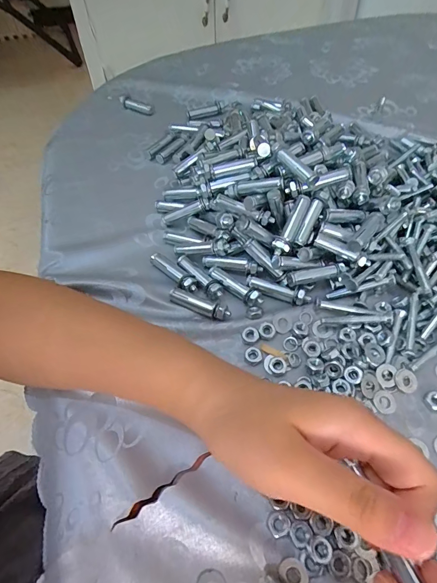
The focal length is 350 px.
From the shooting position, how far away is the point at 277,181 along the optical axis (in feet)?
1.00

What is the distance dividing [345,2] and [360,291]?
123.2cm

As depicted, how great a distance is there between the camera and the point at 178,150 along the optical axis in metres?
0.41

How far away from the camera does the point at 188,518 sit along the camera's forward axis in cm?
21.6

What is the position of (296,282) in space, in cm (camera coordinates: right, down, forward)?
(6.5, -0.8, 29.4)

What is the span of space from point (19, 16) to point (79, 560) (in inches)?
95.42

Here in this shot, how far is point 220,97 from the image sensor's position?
1.614 ft

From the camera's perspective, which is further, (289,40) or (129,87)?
(289,40)

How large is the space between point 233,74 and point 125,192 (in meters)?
0.29

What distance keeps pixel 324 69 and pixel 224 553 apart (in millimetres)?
614

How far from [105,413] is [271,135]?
0.28 metres

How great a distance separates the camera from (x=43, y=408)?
0.28 meters

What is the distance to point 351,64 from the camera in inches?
21.78

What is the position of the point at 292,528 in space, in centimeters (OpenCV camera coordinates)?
(4.4, 14.2, 21.2)

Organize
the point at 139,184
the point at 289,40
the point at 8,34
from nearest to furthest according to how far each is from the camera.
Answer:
the point at 139,184 < the point at 289,40 < the point at 8,34

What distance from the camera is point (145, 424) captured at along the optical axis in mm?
249

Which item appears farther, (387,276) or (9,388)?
(9,388)

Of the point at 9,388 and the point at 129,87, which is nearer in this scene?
the point at 129,87

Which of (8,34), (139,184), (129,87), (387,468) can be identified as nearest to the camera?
(387,468)

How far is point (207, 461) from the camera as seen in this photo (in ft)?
0.78

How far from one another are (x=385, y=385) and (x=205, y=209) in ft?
0.72

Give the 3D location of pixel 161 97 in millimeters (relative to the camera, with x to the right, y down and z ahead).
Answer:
(-83, -281, 509)

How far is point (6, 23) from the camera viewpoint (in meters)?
1.89
